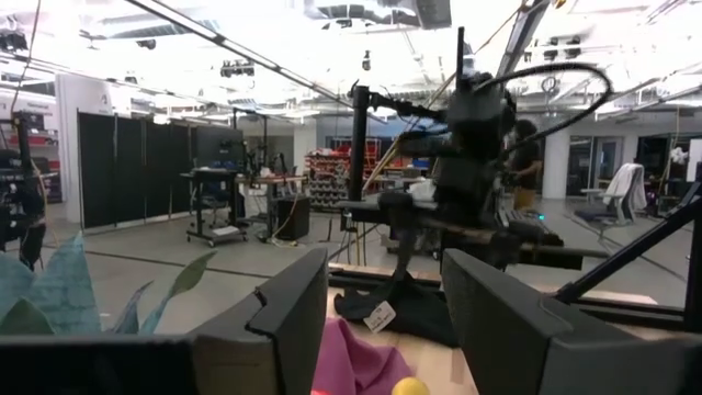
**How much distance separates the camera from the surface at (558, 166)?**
4.81 m.

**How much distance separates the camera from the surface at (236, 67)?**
5.21 m.

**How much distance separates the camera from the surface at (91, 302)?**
0.29 m.

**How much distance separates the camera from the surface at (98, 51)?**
4.74 m.

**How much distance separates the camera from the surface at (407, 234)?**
0.42 m.

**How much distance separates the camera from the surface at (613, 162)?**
4.75 m.

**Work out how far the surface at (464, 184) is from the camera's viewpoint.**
0.37 m.

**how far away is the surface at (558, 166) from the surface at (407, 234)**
5.20 m.

